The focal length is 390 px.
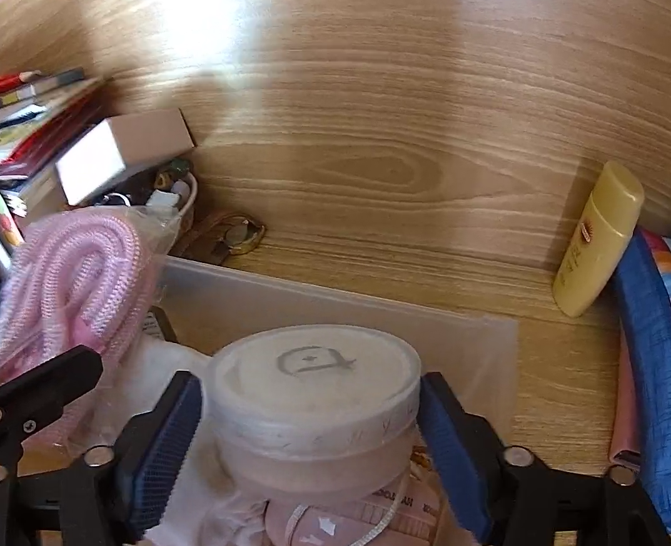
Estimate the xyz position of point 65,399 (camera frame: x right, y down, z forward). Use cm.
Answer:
(-8.9, 4.2, 10.0)

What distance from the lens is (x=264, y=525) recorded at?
0.358 ft

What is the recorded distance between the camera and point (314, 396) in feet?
0.319

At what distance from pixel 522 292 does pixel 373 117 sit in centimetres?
15.4

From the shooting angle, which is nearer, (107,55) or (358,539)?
(358,539)

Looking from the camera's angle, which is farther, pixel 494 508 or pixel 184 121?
pixel 184 121

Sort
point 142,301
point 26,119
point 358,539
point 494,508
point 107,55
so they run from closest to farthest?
point 494,508, point 358,539, point 142,301, point 26,119, point 107,55

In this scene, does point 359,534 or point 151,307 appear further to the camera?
point 151,307

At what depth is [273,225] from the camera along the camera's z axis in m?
0.295

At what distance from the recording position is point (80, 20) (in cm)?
19.6

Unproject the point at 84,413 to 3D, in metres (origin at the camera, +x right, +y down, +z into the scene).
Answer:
(-0.098, 0.055, 0.121)

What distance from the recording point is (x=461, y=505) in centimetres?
7.1

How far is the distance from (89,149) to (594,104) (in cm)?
30.7

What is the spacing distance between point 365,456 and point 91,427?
0.363 ft

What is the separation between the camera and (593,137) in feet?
0.621

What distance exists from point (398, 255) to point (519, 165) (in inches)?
4.28

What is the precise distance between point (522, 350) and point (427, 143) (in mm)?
140

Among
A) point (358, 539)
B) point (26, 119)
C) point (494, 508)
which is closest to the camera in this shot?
point (494, 508)

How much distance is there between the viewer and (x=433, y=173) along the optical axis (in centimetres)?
24.0

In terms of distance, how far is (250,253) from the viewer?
0.285m

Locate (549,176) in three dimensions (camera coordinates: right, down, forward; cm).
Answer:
(14.0, -6.3, 21.7)

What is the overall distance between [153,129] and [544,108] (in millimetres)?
243

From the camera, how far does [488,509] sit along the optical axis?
2.44 inches
